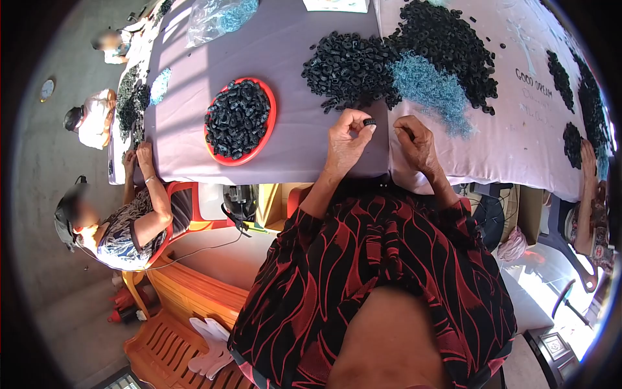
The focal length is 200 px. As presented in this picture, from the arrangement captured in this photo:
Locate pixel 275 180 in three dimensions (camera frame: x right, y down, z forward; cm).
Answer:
(-10.0, -5.2, 46.5)

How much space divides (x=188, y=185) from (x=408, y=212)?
88.4 cm

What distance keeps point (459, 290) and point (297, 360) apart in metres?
0.19

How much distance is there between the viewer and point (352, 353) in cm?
13.3

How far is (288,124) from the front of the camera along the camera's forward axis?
1.384 ft

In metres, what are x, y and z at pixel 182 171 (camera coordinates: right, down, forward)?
(-0.434, -0.098, 0.527)

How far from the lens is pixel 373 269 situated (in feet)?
0.68

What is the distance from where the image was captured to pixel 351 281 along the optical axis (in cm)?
20.3

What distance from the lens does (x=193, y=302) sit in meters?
0.98

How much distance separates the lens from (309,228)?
371 mm

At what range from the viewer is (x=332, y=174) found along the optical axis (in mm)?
336

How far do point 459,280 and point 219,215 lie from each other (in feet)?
5.60

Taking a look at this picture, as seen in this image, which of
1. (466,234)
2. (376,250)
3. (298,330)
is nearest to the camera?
(298,330)

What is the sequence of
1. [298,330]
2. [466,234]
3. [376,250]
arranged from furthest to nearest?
[466,234] → [376,250] → [298,330]

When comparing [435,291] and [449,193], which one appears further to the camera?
[449,193]

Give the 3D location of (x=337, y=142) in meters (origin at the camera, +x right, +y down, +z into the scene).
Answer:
(0.031, -0.095, 0.308)

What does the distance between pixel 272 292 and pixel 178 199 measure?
0.76 meters

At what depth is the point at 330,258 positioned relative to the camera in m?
0.23

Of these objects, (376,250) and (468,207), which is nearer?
(376,250)

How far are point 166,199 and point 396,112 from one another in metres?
0.81

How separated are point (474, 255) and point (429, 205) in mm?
217

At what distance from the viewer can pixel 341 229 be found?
0.28 meters
